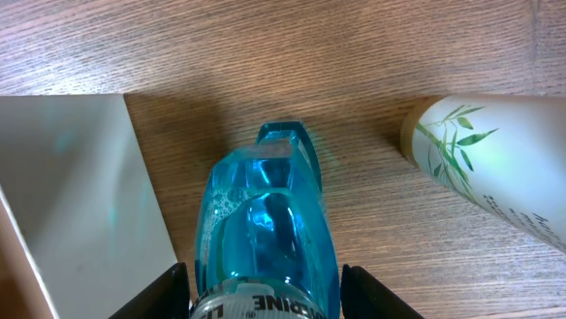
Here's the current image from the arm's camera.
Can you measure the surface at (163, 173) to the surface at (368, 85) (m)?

0.145 m

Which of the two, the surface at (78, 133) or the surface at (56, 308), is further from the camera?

the surface at (78, 133)

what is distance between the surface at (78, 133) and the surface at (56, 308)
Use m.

0.081 m

